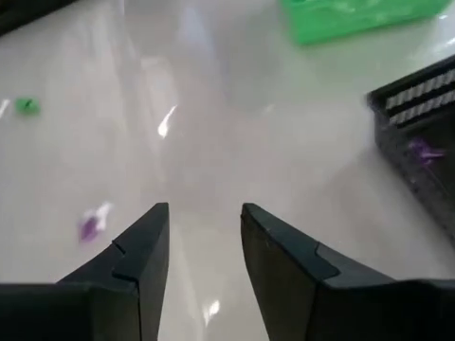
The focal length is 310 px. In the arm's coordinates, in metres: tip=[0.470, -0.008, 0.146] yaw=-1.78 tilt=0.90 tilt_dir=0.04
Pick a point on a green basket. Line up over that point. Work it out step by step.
Green basket: pixel (324, 19)
Going straight down, the gripper lands at: (255, 279)
Offset right in the picture ≈ 0.087 m
Offset up in the picture ≈ 0.207 m
Picture right, in the arm's axes = (cos(yaw), sin(yaw)) = (cos(-1.78), sin(-1.78)) = (-0.208, -0.978)
Picture up, in the arm's axes = (-sin(yaw), cos(yaw)) = (0.978, -0.208)
Move = offset right × picture right + offset up × picture up = 0.087 × (-0.208, -0.978) + 0.207 × (0.978, -0.208) = (0.184, -0.128) m
Target = tip + move = (0.470, -0.008) + (0.184, -0.128) = (0.654, -0.136) m
Length of the move = √(0.184² + (-0.128)²) = 0.224 m
Already lined up (within 0.02 m)? 0.224 ≥ 0.02, so no
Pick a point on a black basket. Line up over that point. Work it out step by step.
Black basket: pixel (429, 107)
Going straight down, the gripper lands at: (255, 279)
Offset right in the picture ≈ 0.142 m
Offset up in the picture ≈ 0.112 m
Picture right, in the arm's axes = (cos(yaw), sin(yaw)) = (cos(-1.78), sin(-1.78)) = (-0.208, -0.978)
Picture up, in the arm's axes = (-sin(yaw), cos(yaw)) = (0.978, -0.208)
Move = offset right × picture right + offset up × picture up = 0.142 × (-0.208, -0.978) + 0.112 × (0.978, -0.208) = (0.080, -0.162) m
Target = tip + move = (0.470, -0.008) + (0.080, -0.162) = (0.550, -0.170) m
Length of the move = √(0.080² + (-0.162)²) = 0.181 m
Already lined up (within 0.02 m)? 0.181 ≥ 0.02, so no
